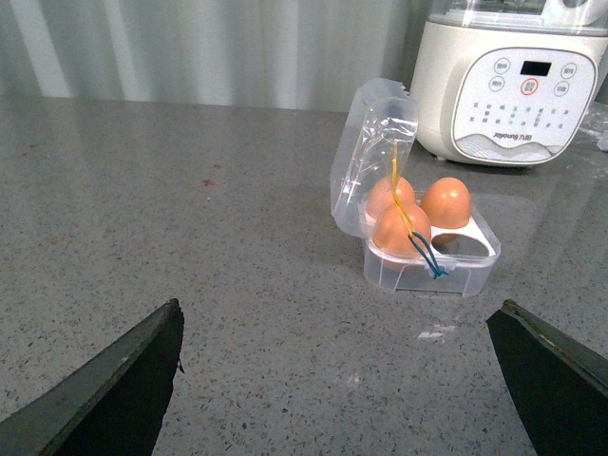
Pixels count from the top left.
camera to the box near (428, 273) distance pls
In cm, please. Tell me briefly.
Answer:
That's 26.7 cm.
distance from camera to the spot at (311, 290) (cm)? Tell me briefly.
Answer:
It's roughly 27.8 cm from the lens.
Give me the range from the camera to the spot at (331, 323). In cm, please. Tell me briefly.
Answer:
I'd estimate 25.1 cm.
What is the depth separation between the spot at (485, 360) and the spot at (249, 19), the farther of the two (cm)? Tell me briefly.
Answer:
The spot at (249, 19) is 42.2 cm farther back.
Between the spot at (534, 249) and the spot at (223, 143), how much farther out is the latter (cm)? Tell me briefly.
Answer:
Estimated 19.9 cm.
Is the spot at (426, 79) out past 20 cm from the camera? Write 1 for yes and 0 for no.
Answer:
1
The spot at (249, 19) and the box near (428, 273): distance (cm)? Tell me briefly.
Answer:
58.4 cm
